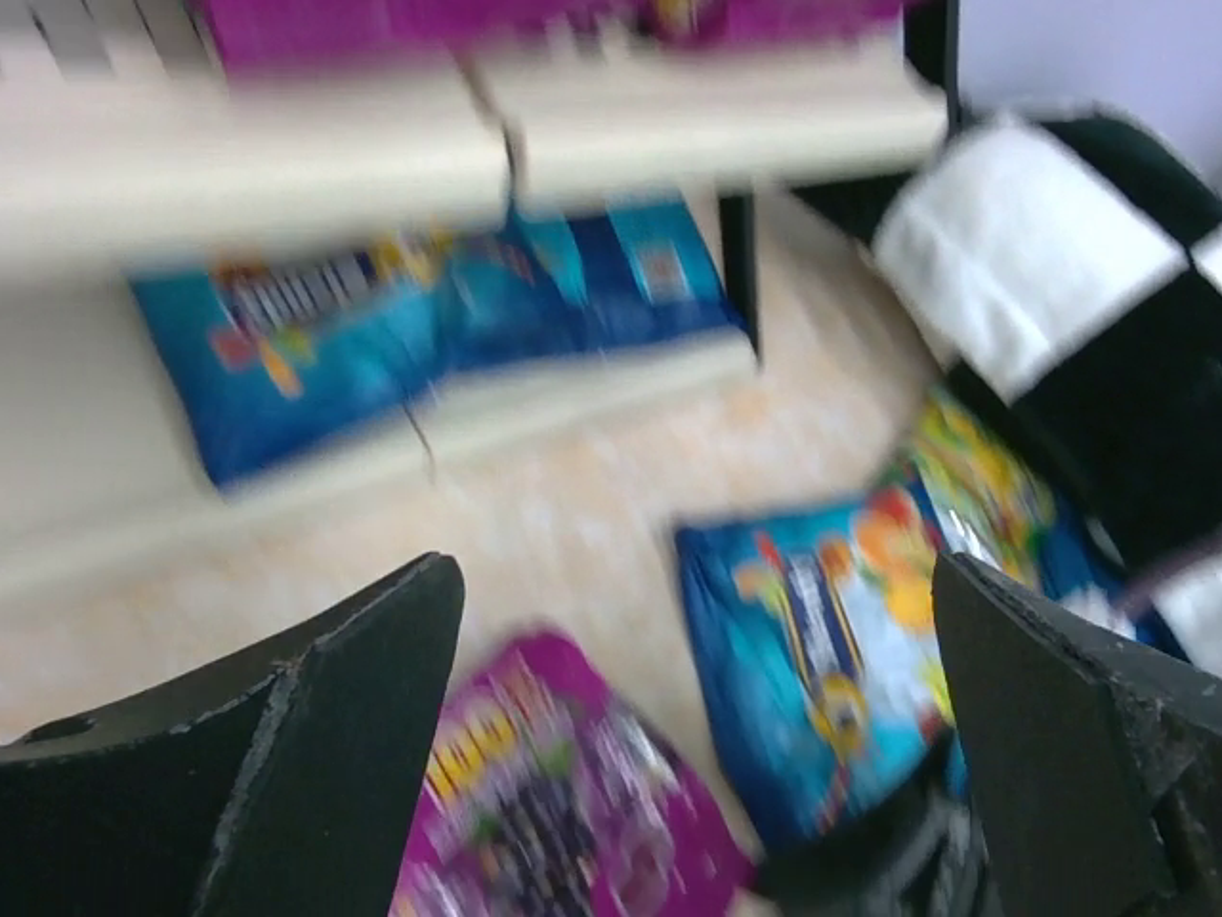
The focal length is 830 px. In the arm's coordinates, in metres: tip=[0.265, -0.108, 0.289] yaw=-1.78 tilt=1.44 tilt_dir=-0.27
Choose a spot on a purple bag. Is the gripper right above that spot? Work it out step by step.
Purple bag: at (566, 822)
Where the gripper would land: (460, 779)
Error right in the picture ≈ 0.045 m
Error up in the picture ≈ -0.013 m
Picture right, in the arm's axes = (cos(yaw), sin(yaw)) = (cos(-1.78), sin(-1.78)) = (-0.208, -0.978)
Picture up, in the arm's axes = (-sin(yaw), cos(yaw)) = (0.978, -0.208)
Move = error right · picture right + error up · picture up = 0.045 · (-0.208, -0.978) + (-0.013) · (0.978, -0.208) = (-0.022, -0.041) m
Target = tip + move = (0.265, -0.108) + (-0.022, -0.041) = (0.243, -0.149) m
Distance to move = √((-0.022)² + (-0.041)²) = 0.047 m
Lined up (within 0.02 m)? 0.047 ≥ 0.02, so no
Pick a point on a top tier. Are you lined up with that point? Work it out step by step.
Top tier: at (77, 153)
Where the gripper would land: (460, 779)
Error right in the picture ≈ -0.138 m
Error up in the picture ≈ 0.100 m
Picture right, in the arm's axes = (cos(yaw), sin(yaw)) = (cos(-1.78), sin(-1.78)) = (-0.208, -0.978)
Picture up, in the arm's axes = (-sin(yaw), cos(yaw)) = (0.978, -0.208)
Move = error right · picture right + error up · picture up = -0.138 · (-0.208, -0.978) + 0.100 · (0.978, -0.208) = (0.127, 0.114) m
Target = tip + move = (0.265, -0.108) + (0.127, 0.114) = (0.392, 0.006) m
Distance to move = √(0.127² + 0.114²) = 0.171 m
Lined up (within 0.02 m)? 0.171 ≥ 0.02, so no
